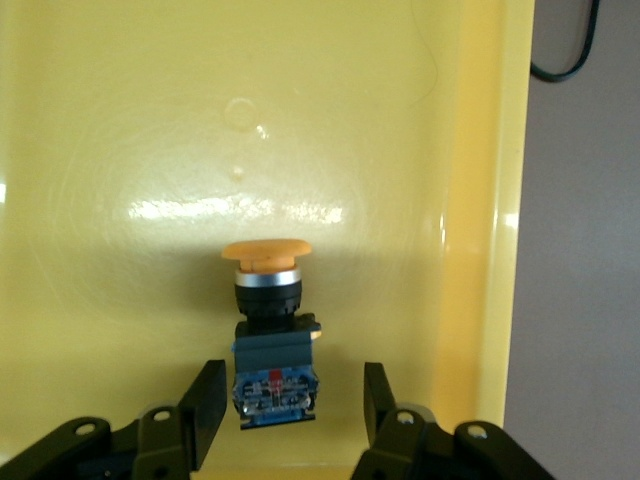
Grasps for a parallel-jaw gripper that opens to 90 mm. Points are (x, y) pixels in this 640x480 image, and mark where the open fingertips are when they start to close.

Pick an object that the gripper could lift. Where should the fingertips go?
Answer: [[209, 333], [336, 318]]

